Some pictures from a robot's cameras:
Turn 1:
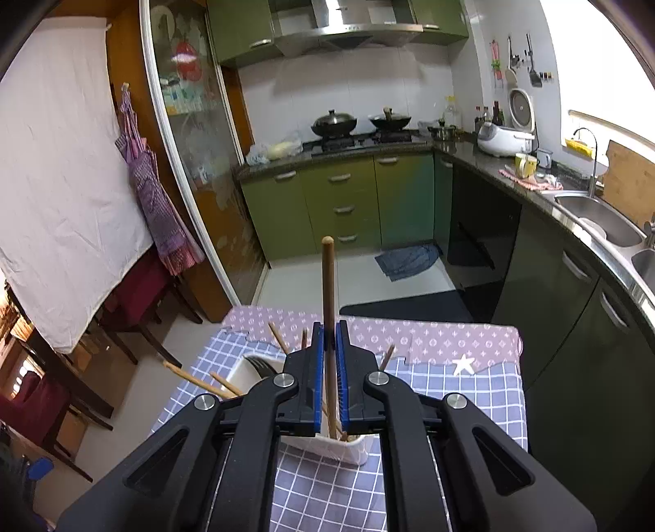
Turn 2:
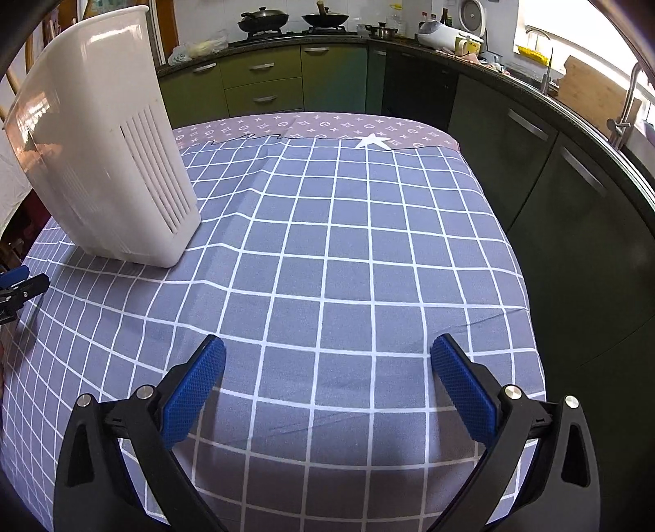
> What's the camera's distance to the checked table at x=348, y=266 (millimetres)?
~142 millimetres
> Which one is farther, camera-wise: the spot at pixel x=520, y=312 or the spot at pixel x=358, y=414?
the spot at pixel x=520, y=312
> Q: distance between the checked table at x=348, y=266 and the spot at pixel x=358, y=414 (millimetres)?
~79 millimetres
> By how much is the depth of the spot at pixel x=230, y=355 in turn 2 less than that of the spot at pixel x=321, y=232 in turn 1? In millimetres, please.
1647 millimetres
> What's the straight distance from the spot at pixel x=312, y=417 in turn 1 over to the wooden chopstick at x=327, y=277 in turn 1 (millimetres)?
~65 millimetres
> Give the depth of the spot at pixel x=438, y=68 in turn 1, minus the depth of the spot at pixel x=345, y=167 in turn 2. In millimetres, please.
1202 millimetres
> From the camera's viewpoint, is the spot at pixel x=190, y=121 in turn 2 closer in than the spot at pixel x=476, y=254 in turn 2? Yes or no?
no
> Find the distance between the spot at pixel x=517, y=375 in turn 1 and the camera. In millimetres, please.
~294 millimetres
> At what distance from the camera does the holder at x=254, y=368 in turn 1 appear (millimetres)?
~253 millimetres
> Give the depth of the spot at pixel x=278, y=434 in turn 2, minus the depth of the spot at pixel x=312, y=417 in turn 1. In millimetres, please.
24 millimetres
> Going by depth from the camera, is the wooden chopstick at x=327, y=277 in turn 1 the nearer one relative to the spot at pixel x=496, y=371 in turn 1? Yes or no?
yes
